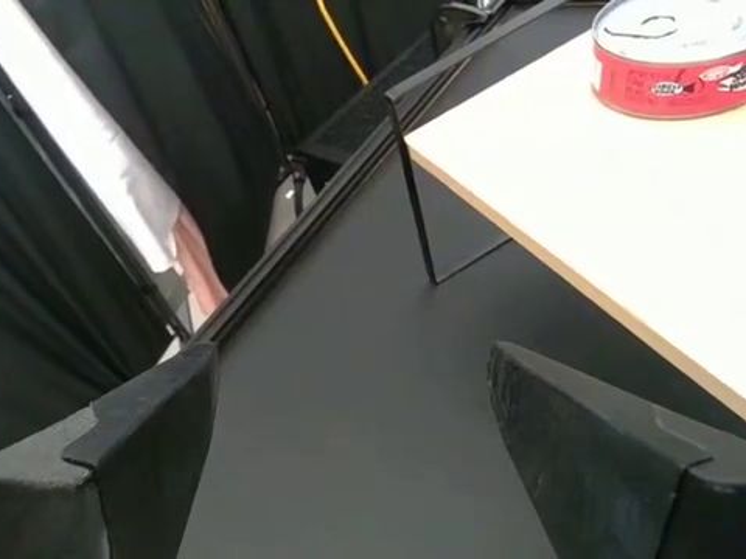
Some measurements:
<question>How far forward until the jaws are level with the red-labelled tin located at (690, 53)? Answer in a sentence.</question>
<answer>Looking down the gripper's axis, the fingertips are behind the red-labelled tin located at (690, 53) by 16.3cm.</answer>
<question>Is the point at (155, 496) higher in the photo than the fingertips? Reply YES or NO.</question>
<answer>NO.</answer>
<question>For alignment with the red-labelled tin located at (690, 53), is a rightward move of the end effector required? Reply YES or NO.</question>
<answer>YES</answer>
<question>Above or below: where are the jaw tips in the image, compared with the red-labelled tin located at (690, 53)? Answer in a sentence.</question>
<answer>The jaw tips appear below the red-labelled tin located at (690, 53) in the image.</answer>
